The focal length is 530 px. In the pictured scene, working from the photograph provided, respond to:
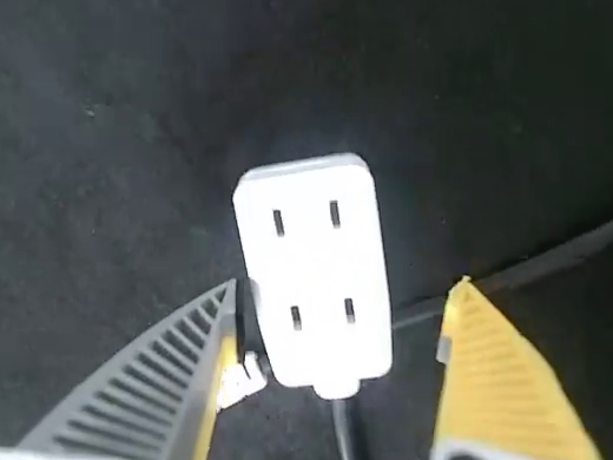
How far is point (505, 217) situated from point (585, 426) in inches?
2.52

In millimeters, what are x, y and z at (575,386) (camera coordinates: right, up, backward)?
(70, -41, -146)

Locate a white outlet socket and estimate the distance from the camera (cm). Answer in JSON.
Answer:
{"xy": [312, 274], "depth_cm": 11.7}

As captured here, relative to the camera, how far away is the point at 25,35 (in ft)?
0.392

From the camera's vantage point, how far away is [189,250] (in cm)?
13.6

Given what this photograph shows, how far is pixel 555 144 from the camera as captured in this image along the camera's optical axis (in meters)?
0.127

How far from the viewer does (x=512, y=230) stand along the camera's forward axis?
0.133 m

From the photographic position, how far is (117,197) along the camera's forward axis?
132 mm

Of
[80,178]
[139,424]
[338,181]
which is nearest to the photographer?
[139,424]

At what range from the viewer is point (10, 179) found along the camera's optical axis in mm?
130

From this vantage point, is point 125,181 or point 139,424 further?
point 125,181

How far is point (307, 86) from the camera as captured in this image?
0.123 meters

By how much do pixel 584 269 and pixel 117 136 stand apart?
0.387 ft

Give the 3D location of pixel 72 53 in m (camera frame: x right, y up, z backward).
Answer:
(-0.054, 0.041, -0.121)

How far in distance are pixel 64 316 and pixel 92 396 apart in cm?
6.3

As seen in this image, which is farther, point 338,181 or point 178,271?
point 178,271

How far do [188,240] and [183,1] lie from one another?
56 mm

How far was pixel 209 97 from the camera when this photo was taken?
12.4 cm
